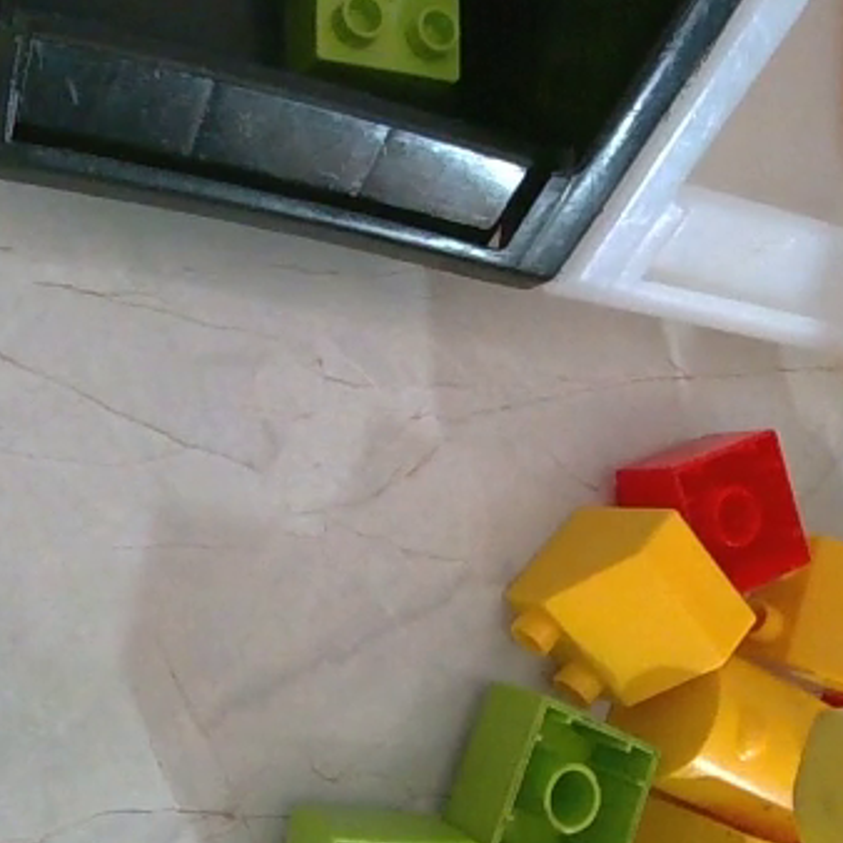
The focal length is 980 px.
To get the yellow brick at (x=624, y=597) farther from the gripper, should someone slide it left or right in the camera image? Right
Suppose the picture is rotated 360 degrees. Which side of the gripper would the yellow brick at (x=624, y=597) then be on, left or right? Right
